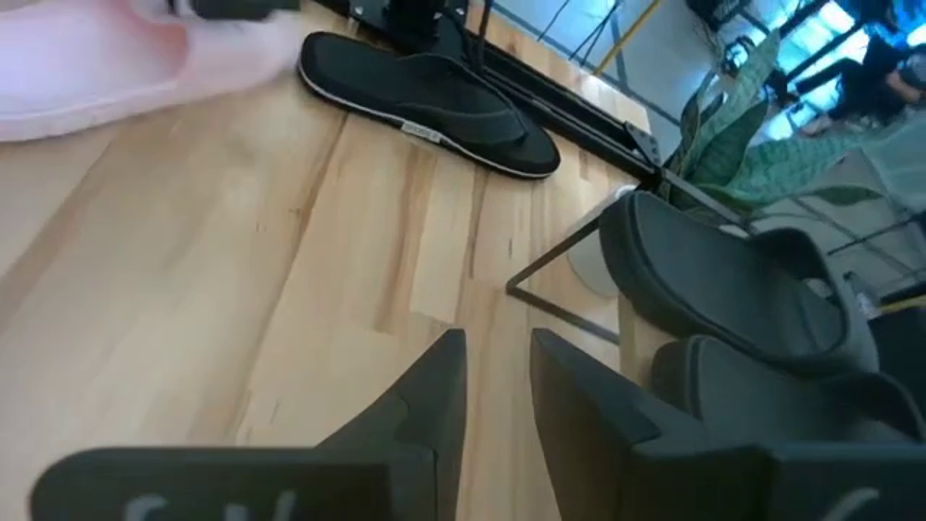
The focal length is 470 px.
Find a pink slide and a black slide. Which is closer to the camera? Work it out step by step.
Pink slide: pixel (107, 60), depth: about 34.4 cm
Black slide: pixel (423, 93), depth: about 45.4 cm
Compare the depths: 34.4 < 45.4
Closer to the camera: pink slide
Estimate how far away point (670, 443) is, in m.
0.059
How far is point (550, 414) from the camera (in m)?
0.092
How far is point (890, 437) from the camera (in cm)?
28.8
